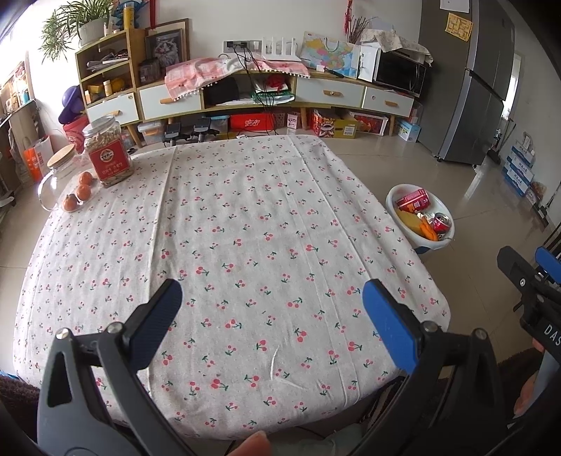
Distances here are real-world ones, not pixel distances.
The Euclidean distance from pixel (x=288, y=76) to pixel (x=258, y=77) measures 18 centimeters.
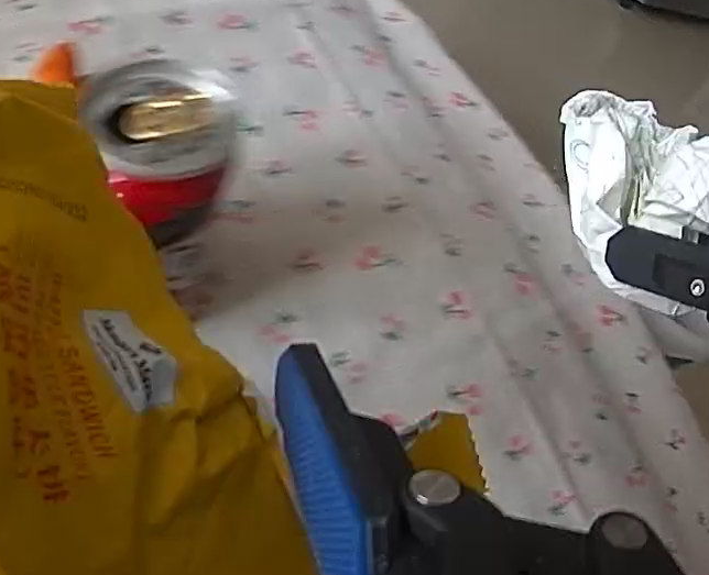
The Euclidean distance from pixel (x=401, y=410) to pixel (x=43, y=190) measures 18 centimeters.
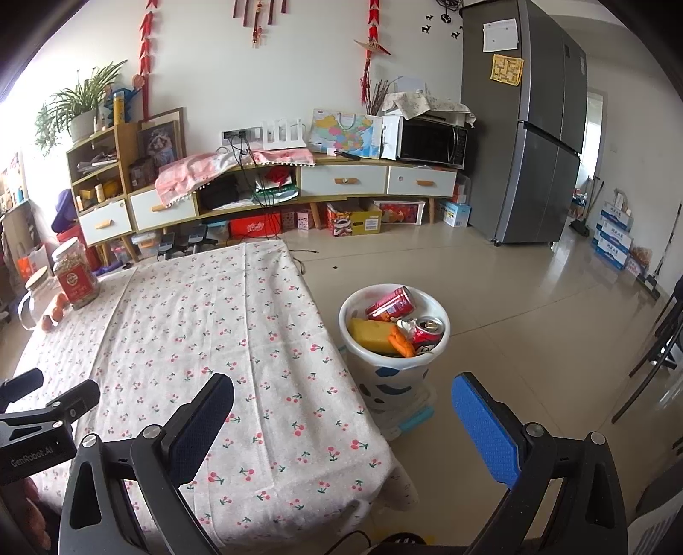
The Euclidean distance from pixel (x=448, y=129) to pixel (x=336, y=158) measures 67 centimeters.
